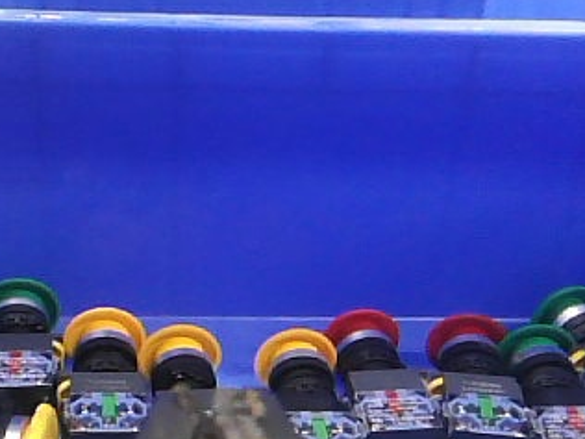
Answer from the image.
What is the distance between the camera and pixel (278, 428)?
A: 4.1 inches
B: 6.4 inches
Answer: A
camera to pixel (424, 343) distance pls
A: 4.2 inches
B: 8.9 inches
C: 18.9 inches
D: 2.0 inches
Answer: C
depth of pixel (471, 173)
A: 9.1 inches
B: 18.3 inches
C: 4.5 inches
D: 36.8 inches
Answer: B
depth from camera for pixel (10, 175)
A: 10.7 inches
B: 16.8 inches
Answer: B
Along the viewing direction, how far away is pixel (356, 226)?
A: 18.4 inches
B: 32.2 inches
C: 98.0 inches
D: 56.1 inches
Answer: A
Estimate depth: pixel (76, 143).
A: 37.7 inches
B: 25.2 inches
C: 56.6 inches
D: 16.8 inches
Answer: D
Give me the range from the camera to pixel (167, 91).
A: 16.6 inches
B: 2.4 inches
C: 4.6 inches
D: 8.7 inches
Answer: A
